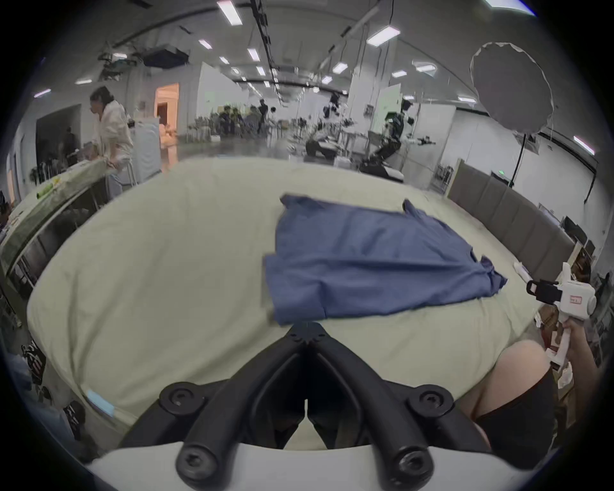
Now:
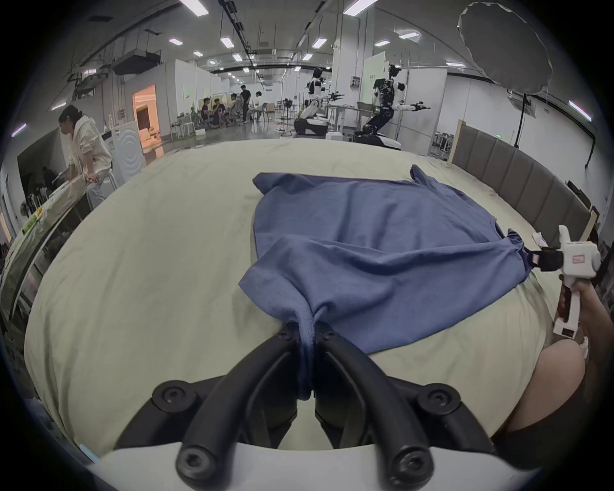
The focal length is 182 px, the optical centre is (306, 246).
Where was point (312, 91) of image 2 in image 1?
[327, 115]
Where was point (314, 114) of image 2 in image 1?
[325, 137]
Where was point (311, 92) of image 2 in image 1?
[326, 116]
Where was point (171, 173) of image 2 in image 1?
[203, 177]
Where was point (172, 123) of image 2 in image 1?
[189, 124]
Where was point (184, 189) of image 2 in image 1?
[220, 194]
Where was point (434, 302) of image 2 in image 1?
[403, 293]
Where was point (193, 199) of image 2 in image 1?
[231, 204]
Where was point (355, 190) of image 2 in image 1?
[354, 216]
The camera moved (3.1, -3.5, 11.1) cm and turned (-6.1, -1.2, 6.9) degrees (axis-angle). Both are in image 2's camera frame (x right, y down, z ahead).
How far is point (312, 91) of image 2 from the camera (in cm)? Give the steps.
In image 1: (327, 115)
Lens distortion: too large to triangulate
Depth by eye ≈ 281.4 cm
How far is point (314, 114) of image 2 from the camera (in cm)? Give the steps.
In image 1: (325, 137)
Lens distortion: too large to triangulate
Depth by eye ≈ 339.2 cm
